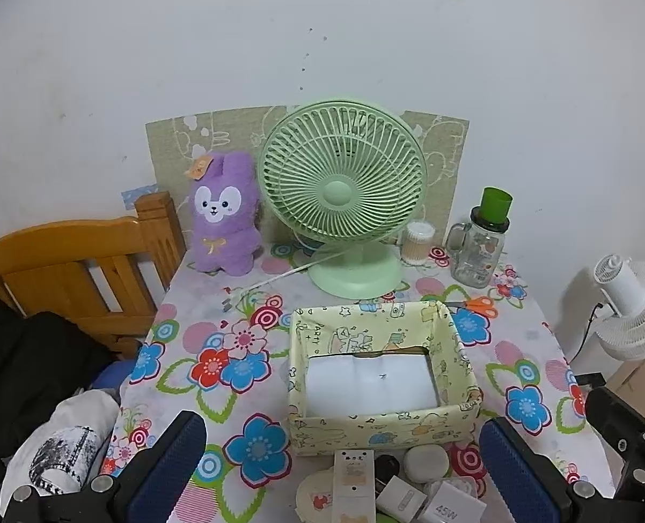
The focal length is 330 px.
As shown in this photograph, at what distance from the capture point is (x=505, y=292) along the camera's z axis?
0.568m

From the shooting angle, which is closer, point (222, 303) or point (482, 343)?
point (482, 343)

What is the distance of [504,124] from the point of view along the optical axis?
0.528m

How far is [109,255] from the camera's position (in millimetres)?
642

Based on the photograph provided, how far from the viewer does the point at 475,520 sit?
0.707 feet

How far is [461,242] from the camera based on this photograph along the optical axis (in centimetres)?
56.7

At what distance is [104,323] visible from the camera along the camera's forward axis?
780mm

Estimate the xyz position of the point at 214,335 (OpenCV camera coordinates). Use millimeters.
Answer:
(-171, 111, 487)

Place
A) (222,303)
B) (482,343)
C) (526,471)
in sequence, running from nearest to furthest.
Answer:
(526,471)
(482,343)
(222,303)

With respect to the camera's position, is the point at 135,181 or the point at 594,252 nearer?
the point at 135,181

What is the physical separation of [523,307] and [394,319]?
1.037 feet

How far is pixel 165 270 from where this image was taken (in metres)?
0.667

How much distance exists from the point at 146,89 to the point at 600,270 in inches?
41.22

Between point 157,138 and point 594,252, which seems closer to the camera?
point 157,138

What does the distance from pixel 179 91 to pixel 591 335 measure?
1.094 m

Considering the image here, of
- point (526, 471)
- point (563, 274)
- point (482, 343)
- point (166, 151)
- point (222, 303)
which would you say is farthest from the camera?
point (563, 274)

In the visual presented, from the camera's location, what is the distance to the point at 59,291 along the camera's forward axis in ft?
2.313

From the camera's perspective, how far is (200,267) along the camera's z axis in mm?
607

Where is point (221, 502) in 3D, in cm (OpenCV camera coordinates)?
(-11.9, 26.1, 28.2)

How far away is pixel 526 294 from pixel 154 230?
0.756m

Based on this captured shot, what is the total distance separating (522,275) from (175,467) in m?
0.870

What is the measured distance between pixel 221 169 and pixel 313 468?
1.631 ft

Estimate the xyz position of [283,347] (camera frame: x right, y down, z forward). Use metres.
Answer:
(-0.059, 0.125, 0.469)
